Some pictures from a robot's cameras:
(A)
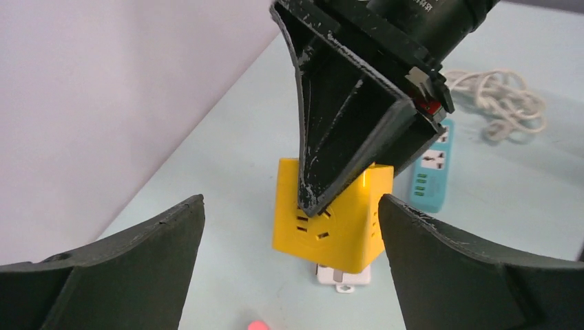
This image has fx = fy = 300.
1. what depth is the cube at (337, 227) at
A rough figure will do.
6 inches.
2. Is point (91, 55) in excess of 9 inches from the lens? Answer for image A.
Yes.
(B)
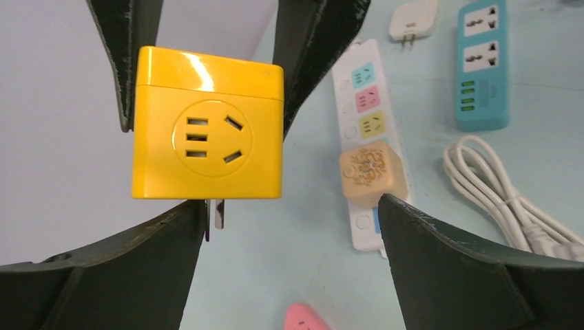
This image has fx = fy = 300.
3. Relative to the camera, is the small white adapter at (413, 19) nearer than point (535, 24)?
No.
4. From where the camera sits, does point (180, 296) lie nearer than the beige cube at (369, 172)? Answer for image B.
Yes.
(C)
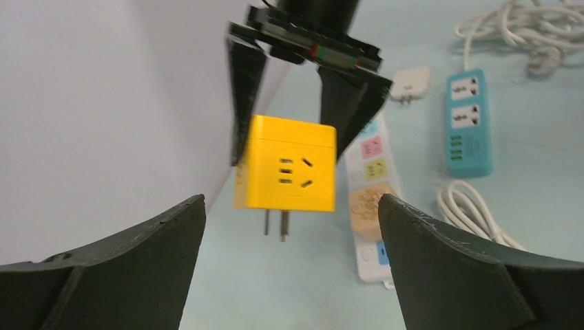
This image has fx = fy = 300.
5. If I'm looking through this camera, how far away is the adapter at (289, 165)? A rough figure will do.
7 inches.
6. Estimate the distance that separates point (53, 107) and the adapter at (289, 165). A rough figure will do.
20 inches.
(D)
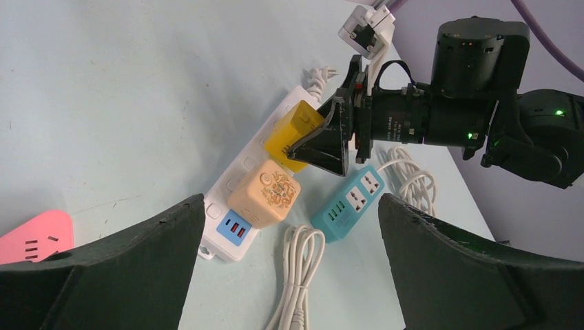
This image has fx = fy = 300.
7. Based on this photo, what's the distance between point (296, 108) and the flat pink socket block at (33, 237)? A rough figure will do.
11 inches.
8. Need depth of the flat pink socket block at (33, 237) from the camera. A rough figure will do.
10 inches.
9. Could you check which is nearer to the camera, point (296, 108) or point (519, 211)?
Point (296, 108).
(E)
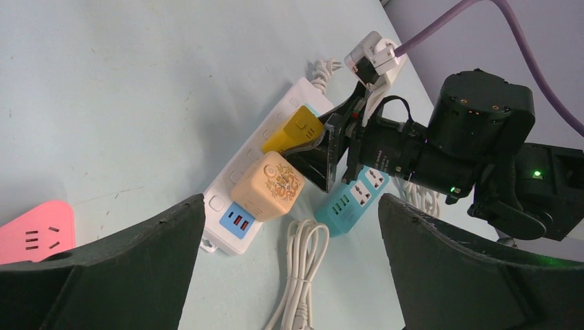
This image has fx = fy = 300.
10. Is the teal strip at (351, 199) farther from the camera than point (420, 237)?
Yes.
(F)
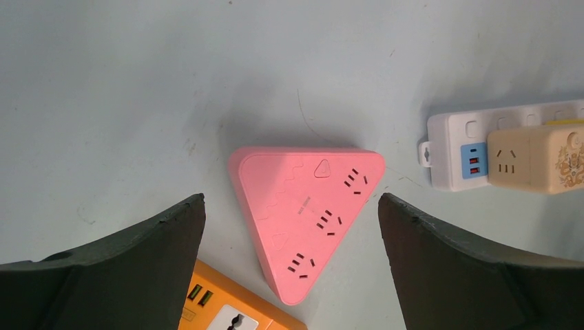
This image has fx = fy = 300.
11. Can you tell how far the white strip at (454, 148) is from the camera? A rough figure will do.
11 inches.
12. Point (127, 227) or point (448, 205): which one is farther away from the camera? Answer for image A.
Point (127, 227).
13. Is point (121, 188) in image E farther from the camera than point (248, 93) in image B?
Yes.
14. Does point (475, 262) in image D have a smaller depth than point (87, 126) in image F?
Yes.
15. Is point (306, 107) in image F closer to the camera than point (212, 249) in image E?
Yes.
